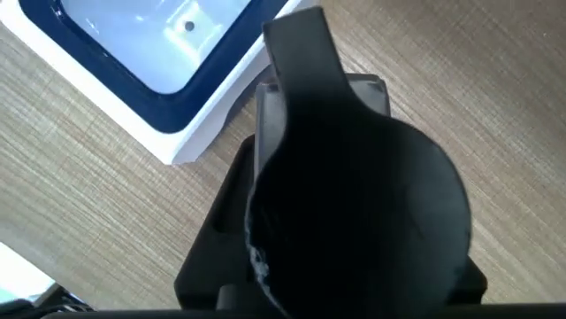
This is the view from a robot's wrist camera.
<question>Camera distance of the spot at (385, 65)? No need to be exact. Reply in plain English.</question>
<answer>The distance between the lens and the spot at (385, 65) is 15 centimeters.</answer>
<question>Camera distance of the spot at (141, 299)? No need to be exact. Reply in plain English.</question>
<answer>The distance between the lens and the spot at (141, 299) is 19 centimeters.</answer>
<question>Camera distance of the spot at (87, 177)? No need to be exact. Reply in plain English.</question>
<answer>The distance between the lens and the spot at (87, 177) is 17 centimeters.</answer>
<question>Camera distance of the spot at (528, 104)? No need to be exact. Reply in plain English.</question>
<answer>The distance between the lens and the spot at (528, 104) is 16 centimeters.</answer>
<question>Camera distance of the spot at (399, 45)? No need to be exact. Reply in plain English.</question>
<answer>The distance between the lens and the spot at (399, 45) is 15 centimeters.</answer>
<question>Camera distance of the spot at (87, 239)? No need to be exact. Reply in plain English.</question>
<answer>The distance between the lens and the spot at (87, 239) is 18 centimeters.</answer>
